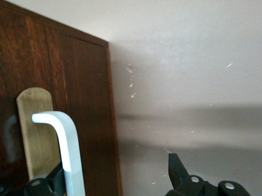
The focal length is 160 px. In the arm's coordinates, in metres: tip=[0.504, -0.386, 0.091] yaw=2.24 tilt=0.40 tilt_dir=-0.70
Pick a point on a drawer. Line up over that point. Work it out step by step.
Drawer: pixel (61, 101)
Spot straight below the gripper: (149, 128)
Gap right in the image ≈ -0.062 m
Gap up in the image ≈ 0.060 m
Image right, in the arm's axes = (cos(yaw), sin(yaw)) = (cos(2.24), sin(2.24)) = (-0.620, 0.784)
Image up, in the arm's axes = (-sin(yaw), cos(yaw)) = (-0.784, -0.620)
Move = gap right * image right + gap up * image up = -0.062 * (-0.620, 0.784) + 0.060 * (-0.784, -0.620) = (-0.009, -0.086) m
Goal = tip + move = (0.504, -0.386) + (-0.009, -0.086) = (0.495, -0.472) m
Distance to move = sqrt((-0.009)^2 + (-0.086)^2) = 0.086 m
Already lined up (within 0.02 m)? 0.086 >= 0.02, so no
